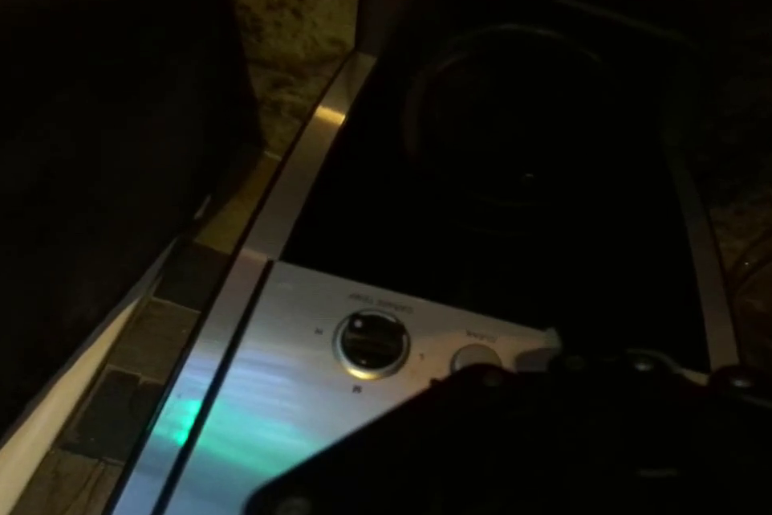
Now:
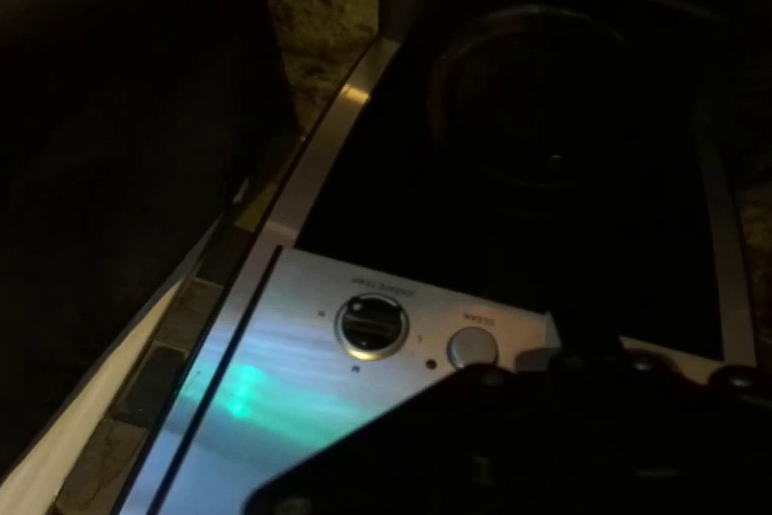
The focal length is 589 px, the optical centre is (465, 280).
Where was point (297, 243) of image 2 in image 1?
[283, 258]
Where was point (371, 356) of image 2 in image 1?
[372, 375]
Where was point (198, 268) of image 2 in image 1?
[155, 287]
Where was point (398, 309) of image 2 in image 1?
[398, 326]
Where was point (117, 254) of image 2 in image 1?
[70, 271]
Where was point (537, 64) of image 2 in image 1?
[513, 84]
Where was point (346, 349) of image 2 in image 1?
[345, 369]
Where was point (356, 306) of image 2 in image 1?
[357, 323]
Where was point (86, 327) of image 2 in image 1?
[33, 350]
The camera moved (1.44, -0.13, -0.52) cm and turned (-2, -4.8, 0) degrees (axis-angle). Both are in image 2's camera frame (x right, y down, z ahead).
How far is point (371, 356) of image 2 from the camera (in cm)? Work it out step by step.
Same point in image 1: (372, 375)
Lens distortion: small
With the camera's turn undone = (372, 375) rotated by (2, 4.8, 0) degrees = (422, 353)
Shift in x = 422 - 371 = 51 px
Pixels from centre = 422 - 465 = -43 px
Depth = (focal length * move right - pixels from centre * move ahead) / shift = (589 * 1.44 - (-43) * (-0.52)) / 51 = (848.16 - 22.36) / 51 = 825.8 / 51 = 16.2 cm
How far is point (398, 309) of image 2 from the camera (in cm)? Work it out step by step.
Same point in image 1: (398, 326)
Lens distortion: small
With the camera's turn undone = (398, 326) rotated by (2, 4.8, 0) degrees = (448, 305)
Shift in x = 448 - 398 = 50 px
Pixels from centre = 448 - 465 = -17 px
Depth = (focal length * move right - pixels from centre * move ahead) / shift = (589 * 1.44 - (-17) * (-0.52)) / 50 = (848.16 - 8.84) / 50 = 839.32 / 50 = 16.8 cm
